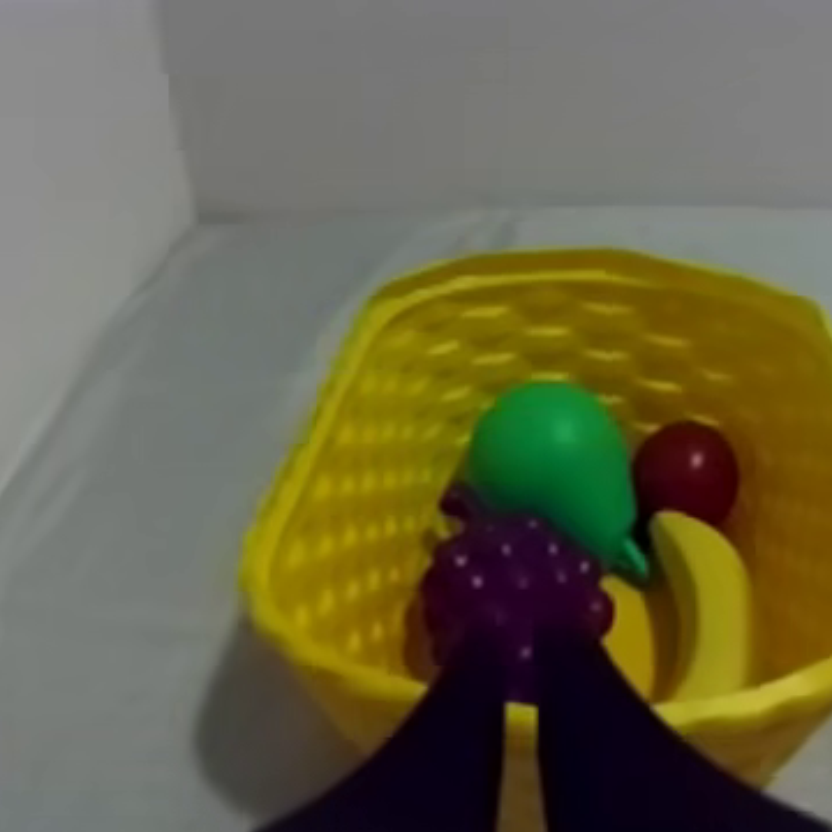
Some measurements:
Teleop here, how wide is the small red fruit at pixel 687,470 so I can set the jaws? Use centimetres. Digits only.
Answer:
4.6
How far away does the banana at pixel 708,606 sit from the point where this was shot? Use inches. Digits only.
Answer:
12.8
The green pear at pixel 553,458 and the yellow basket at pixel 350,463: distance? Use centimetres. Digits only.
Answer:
8.3
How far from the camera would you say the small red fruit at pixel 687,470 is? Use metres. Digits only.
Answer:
0.376
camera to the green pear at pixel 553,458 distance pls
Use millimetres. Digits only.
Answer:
365
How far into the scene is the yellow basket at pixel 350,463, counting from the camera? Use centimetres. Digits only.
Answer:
33.9
